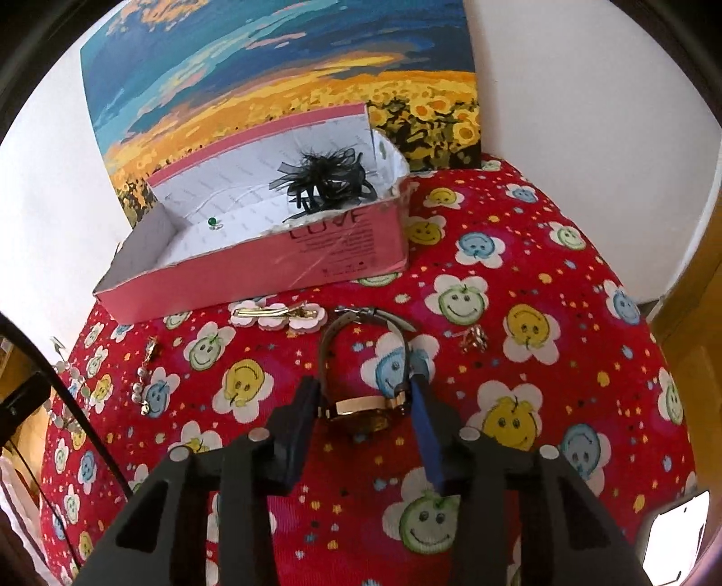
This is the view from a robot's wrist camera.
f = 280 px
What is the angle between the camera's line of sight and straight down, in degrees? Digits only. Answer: 44
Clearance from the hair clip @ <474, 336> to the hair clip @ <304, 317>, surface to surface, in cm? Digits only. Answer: 7.0
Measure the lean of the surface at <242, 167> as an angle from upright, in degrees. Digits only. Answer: 5
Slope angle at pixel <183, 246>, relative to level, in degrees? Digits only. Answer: 1
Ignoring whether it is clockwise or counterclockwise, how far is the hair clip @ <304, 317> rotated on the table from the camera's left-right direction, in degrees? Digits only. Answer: 10
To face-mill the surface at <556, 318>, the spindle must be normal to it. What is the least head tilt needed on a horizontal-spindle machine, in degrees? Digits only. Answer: 90
